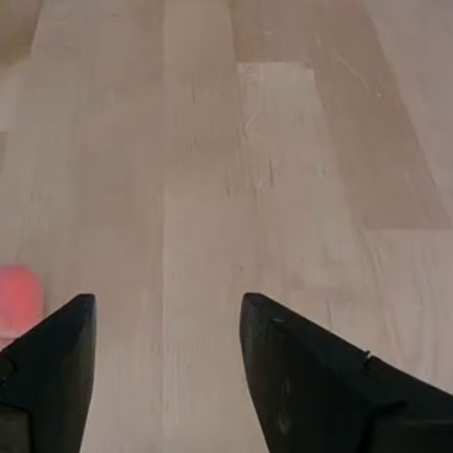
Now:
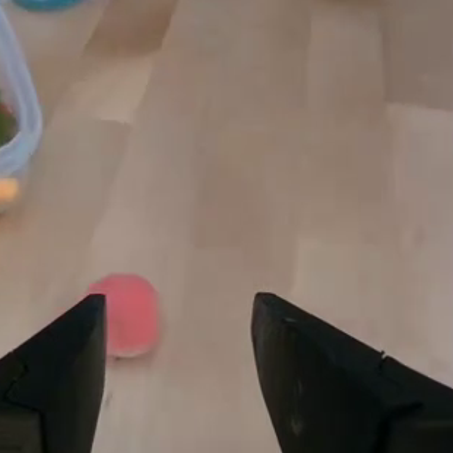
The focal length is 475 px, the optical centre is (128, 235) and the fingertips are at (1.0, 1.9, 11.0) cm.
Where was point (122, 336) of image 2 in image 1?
[10, 321]
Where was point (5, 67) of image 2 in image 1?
out of view
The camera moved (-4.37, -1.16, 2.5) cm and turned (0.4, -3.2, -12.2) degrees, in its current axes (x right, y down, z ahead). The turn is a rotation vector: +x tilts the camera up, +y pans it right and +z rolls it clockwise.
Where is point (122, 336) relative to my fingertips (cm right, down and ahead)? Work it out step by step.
Same point in image 1: (10, 321)
Lens distortion: small
Without the rotation = (10, 321) rotated by (-0.4, 3.2, 12.2) degrees = (22, 299)
Disparity in x = 22 - 122 = -100 px
Pixels from centre = 22 - 128 = -106 px
Depth = (focal length * move right - pixels from centre * move ahead) / disparity = (475 * (-4.37) - (-106) * 2.5) / (-100) = (-2075.75 - (-265)) / (-100) = -1810.75 / (-100) = 18.1 cm
Right of the camera = (x - centre x) * depth / focal length = (122 - 128) * 18.1 / 475 = -0.2 cm
Down from the camera = (y - centre y) * depth / focal length = (336 - 235) * 18.1 / 475 = 3.8 cm
Offset = (right, down, depth) - fingertips = (-0.2, 3.8, 18.1) - (1.0, 1.9, 11.0) = (-1.2, 1.9, 7.1) cm
If I closed now, would that point be between the fingertips? no
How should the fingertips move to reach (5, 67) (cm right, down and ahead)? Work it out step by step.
Same point in image 1: out of view, so can't triangulate
Depth ~ 22.0 cm
Right of the camera = (x - centre x) * depth / focal length = (5 - 128) * 22.0 / 475 = -5.7 cm
Down from the camera = (y - centre y) * depth / focal length = (67 - 235) * 22.0 / 475 = -7.8 cm
Offset = (right, down, depth) - fingertips = (-5.7, -7.8, 22.0) - (1.0, 1.9, 11.0) = (-6.7, -9.7, 11.0) cm
If I closed now, would that point be between the fingertips? no
